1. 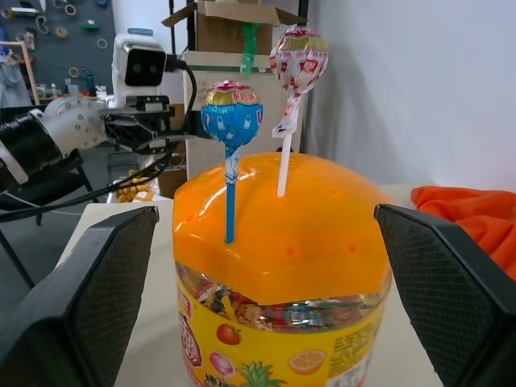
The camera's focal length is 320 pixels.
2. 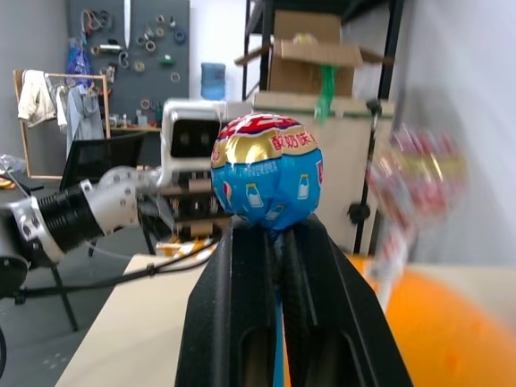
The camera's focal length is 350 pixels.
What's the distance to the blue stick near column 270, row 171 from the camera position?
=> 0.076m
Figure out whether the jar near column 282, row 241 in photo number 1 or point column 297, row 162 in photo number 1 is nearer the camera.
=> the jar near column 282, row 241 in photo number 1
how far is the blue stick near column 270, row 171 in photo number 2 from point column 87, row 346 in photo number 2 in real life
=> 0.425m
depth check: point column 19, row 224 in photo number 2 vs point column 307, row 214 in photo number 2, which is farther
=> point column 19, row 224 in photo number 2
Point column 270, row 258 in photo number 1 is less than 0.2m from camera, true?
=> yes
